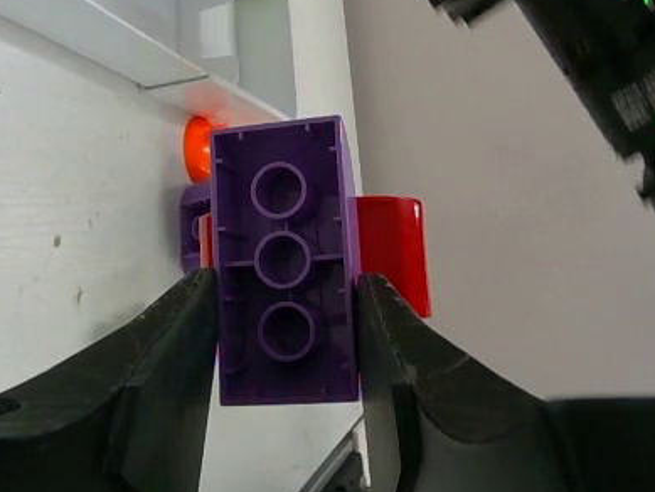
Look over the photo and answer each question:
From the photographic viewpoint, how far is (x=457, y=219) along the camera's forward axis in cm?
82.9

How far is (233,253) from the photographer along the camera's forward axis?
156 millimetres

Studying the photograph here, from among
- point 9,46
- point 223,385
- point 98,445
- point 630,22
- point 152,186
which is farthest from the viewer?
point 152,186

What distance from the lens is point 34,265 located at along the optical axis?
26.3cm

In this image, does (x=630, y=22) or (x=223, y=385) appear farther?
(x=630, y=22)

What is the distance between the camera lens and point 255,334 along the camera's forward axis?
0.500 ft

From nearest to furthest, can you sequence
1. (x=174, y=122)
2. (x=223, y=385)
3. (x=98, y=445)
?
(x=98, y=445)
(x=223, y=385)
(x=174, y=122)

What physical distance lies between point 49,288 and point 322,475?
366 mm

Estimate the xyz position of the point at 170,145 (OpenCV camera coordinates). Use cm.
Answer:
(-9.0, -5.8, 37.5)

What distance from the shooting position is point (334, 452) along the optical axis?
61.4 centimetres

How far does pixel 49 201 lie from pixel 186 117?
136mm

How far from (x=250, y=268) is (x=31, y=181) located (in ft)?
0.506

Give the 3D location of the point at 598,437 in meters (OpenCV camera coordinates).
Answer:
(0.014, 0.010, 0.035)

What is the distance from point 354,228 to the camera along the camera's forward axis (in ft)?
0.531

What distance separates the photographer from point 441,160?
83.2 centimetres

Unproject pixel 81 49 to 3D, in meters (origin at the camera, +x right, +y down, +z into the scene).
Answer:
(-0.111, -0.089, 0.292)

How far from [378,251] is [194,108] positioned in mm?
245

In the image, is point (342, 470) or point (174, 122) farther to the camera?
point (342, 470)

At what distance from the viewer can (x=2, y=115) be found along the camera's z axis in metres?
0.253

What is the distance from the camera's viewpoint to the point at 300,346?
151mm

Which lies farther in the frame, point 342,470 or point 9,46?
point 342,470

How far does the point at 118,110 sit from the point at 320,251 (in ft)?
0.702

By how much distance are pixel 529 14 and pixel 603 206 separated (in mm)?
503
